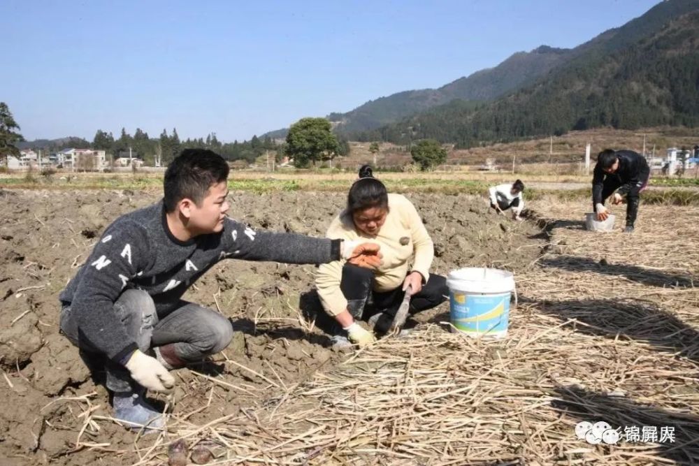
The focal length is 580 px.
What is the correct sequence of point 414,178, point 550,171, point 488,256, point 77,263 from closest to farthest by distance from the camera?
point 77,263 < point 488,256 < point 414,178 < point 550,171

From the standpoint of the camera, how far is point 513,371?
306cm

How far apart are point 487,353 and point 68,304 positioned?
2.24 m

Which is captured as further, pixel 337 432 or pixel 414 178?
pixel 414 178

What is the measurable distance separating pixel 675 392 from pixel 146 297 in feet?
8.42

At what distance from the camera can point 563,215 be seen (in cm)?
1079

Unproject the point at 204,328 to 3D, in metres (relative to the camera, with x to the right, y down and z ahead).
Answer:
(-0.73, 0.48, 2.88)

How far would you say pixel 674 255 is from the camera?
246 inches

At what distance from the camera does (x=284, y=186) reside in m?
21.1

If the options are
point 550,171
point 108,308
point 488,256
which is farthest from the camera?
point 550,171

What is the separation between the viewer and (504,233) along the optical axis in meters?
8.46

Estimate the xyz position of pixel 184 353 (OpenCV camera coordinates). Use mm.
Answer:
(-844, 616, 2951)

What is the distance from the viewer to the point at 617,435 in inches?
93.8

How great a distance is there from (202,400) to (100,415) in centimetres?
49

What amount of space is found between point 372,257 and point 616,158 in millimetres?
5592

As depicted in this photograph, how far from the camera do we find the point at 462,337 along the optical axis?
3.54 m

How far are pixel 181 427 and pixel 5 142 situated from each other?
58.2 metres

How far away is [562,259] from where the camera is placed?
6.30m

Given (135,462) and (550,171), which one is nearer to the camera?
(135,462)

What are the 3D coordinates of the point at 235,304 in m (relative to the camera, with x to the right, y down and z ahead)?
(-0.81, 0.51, 4.10)

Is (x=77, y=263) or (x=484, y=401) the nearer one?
(x=484, y=401)

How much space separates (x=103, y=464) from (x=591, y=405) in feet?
7.05

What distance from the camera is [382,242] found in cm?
376
